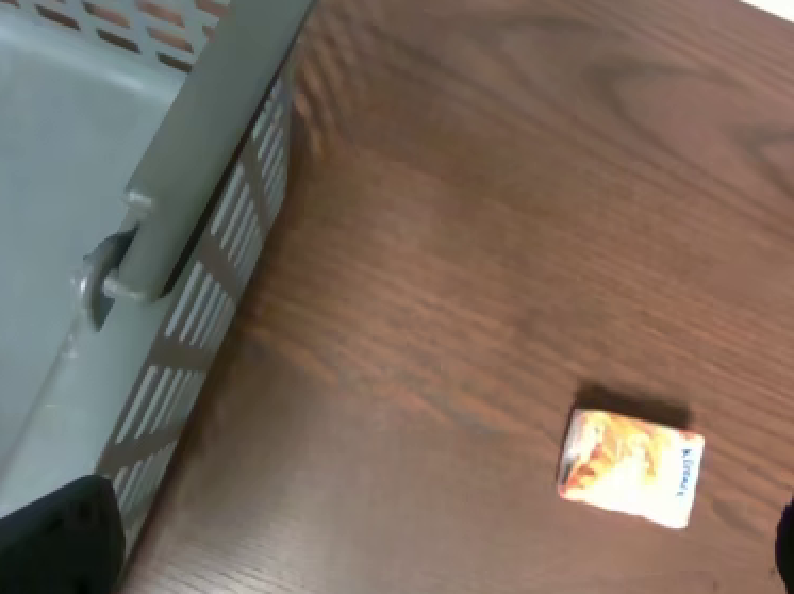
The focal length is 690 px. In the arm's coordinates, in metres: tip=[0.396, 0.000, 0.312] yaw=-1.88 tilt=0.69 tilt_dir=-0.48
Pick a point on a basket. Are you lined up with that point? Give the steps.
Basket: at (26, 39)
Spot straight below the gripper: (364, 451)
Gap right in the picture ≈ -0.210 m
Gap up in the picture ≈ 0.236 m
Picture right, in the arm's axes = (cos(yaw), sin(yaw)) = (cos(-1.88), sin(-1.88)) = (-0.304, -0.953)
Picture up, in the arm's axes = (-sin(yaw), cos(yaw)) = (0.953, -0.304)
Move = gap right * picture right + gap up * picture up = -0.210 * (-0.304, -0.953) + 0.236 * (0.953, -0.304) = (0.289, 0.128) m
Target = tip + move = (0.396, 0.000) + (0.289, 0.128) = (0.685, 0.128) m
Distance to move = sqrt(0.289^2 + 0.128^2) = 0.316 m
Lined up (within 0.02 m)? 0.316 >= 0.02, so no
